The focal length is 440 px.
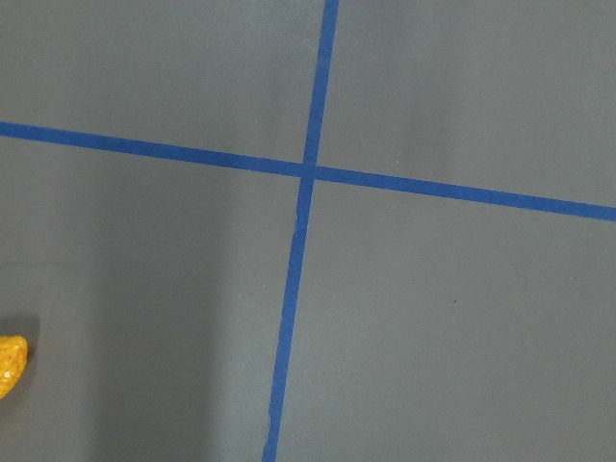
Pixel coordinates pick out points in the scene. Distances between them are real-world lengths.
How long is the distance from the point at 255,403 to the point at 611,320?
28.3 cm

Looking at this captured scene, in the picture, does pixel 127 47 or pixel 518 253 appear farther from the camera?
pixel 518 253

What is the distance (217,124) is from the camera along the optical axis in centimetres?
32.2

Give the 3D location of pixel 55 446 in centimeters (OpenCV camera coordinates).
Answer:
(-18.8, 16.1, 32.8)

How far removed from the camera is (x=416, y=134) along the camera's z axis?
0.329 m

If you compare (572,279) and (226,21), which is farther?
(572,279)

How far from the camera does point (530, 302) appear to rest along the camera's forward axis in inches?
13.42

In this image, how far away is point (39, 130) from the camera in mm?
315

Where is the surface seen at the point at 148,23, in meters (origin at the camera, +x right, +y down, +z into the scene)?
(-0.113, -0.147, 0.315)

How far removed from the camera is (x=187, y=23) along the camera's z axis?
1.039 ft

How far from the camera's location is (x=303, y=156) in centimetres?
32.6

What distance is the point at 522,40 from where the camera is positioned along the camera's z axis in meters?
0.329

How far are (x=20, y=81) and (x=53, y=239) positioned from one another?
11.4 cm

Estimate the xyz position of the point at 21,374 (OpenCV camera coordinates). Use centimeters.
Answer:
(-21.0, 10.7, 32.4)

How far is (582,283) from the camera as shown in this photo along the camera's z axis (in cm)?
34.2

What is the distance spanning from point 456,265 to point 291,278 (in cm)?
12.6

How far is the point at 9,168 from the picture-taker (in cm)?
31.6

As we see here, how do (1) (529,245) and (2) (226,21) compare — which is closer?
(2) (226,21)

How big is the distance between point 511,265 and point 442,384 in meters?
0.106

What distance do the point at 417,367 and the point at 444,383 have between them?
0.025 metres

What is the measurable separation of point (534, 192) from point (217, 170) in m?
0.239
